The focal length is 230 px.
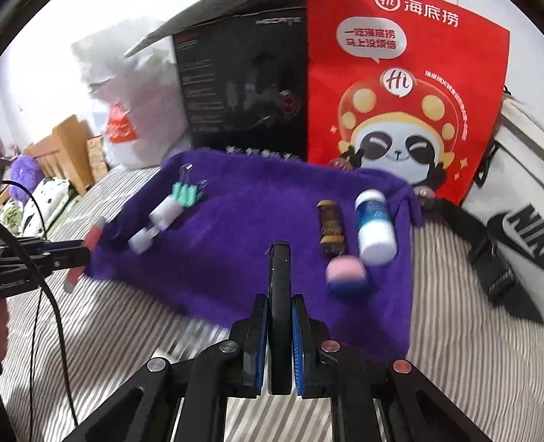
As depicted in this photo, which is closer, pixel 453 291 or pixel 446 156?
pixel 453 291

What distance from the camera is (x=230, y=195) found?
302mm

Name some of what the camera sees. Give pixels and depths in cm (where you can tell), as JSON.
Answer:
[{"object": "red panda bag", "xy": [406, 90], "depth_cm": 19.2}, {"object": "white Nike bag", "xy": [532, 234]}, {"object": "blue-and-white bottle", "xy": [373, 227], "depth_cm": 20.1}, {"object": "flat black bar", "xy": [279, 310], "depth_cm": 10.8}, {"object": "cloth", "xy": [237, 249], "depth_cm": 23.7}, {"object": "brown tube", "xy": [331, 227], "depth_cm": 23.5}]

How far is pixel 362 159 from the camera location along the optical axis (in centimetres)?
26.7

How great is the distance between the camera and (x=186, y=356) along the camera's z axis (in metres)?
0.164

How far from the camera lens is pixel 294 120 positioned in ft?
0.963

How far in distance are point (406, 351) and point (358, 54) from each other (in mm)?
276

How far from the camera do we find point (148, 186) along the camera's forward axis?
0.956 feet

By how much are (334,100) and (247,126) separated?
0.139 metres

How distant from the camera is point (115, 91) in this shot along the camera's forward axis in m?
0.253

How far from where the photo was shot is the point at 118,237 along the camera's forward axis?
0.782ft

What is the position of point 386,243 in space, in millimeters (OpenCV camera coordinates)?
(101, 18, 187)

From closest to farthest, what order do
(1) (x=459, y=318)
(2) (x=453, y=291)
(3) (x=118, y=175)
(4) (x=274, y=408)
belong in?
1. (4) (x=274, y=408)
2. (1) (x=459, y=318)
3. (2) (x=453, y=291)
4. (3) (x=118, y=175)

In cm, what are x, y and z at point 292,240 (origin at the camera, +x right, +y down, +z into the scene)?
(2.1, 2.0, 24.0)

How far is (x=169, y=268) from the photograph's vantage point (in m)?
0.228

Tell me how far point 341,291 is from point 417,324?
8.2cm

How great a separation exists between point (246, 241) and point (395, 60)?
0.257 meters
